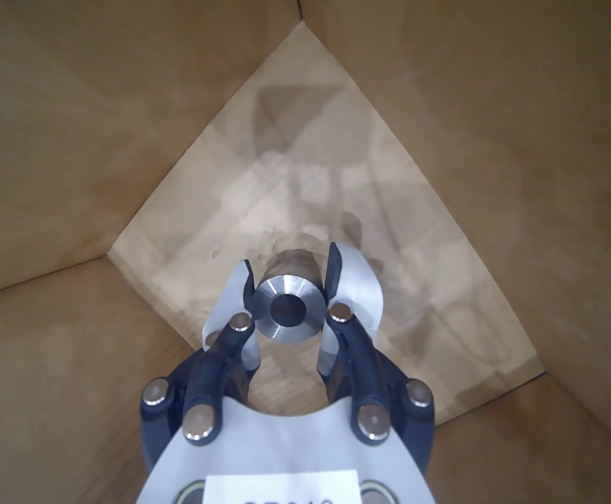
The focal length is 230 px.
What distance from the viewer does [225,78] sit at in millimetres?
127

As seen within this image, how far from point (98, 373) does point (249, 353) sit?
12.5cm

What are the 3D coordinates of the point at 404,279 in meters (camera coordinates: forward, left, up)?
(0.162, -0.065, -0.021)

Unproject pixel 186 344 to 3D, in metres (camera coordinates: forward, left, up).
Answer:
(0.198, 0.104, -0.081)

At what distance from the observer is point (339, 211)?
0.507 ft

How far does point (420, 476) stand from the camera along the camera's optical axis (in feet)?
0.202

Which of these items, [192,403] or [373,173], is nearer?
[192,403]

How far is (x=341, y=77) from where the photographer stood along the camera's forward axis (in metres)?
0.134

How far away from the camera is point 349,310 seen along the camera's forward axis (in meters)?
0.088

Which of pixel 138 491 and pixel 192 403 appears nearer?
pixel 192 403

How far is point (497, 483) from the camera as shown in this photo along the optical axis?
0.450ft

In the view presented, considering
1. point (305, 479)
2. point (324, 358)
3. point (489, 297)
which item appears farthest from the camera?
point (489, 297)

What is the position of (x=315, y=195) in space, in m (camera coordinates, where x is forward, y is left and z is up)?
(0.154, -0.004, 0.034)

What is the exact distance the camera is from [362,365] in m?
0.074

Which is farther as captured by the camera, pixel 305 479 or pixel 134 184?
pixel 134 184

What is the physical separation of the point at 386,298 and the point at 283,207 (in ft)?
0.310

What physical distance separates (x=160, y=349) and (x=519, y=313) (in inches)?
10.13

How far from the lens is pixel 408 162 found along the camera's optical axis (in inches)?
5.60

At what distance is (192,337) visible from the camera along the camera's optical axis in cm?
19.7

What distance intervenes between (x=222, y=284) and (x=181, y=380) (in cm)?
10.6

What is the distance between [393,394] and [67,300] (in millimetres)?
202

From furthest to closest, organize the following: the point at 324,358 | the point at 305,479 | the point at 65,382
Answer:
the point at 65,382 > the point at 324,358 > the point at 305,479
